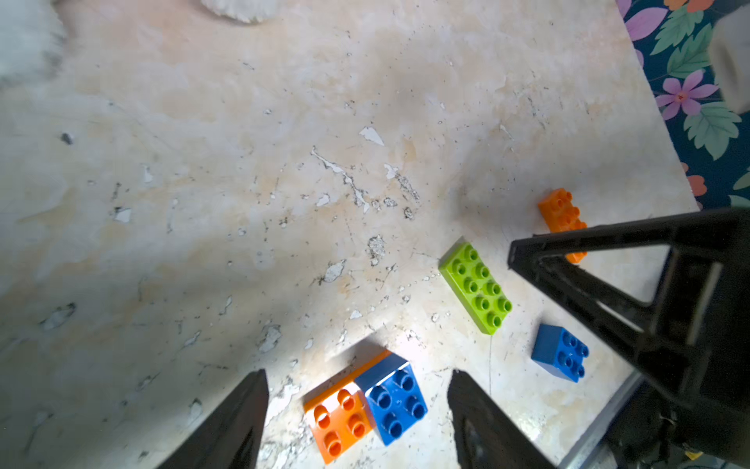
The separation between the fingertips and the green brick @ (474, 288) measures 0.139 m.
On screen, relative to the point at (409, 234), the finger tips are lower.
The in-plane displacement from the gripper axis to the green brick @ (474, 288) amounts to 0.087 m right and 0.037 m down.
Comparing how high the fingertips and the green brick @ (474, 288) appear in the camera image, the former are lower.
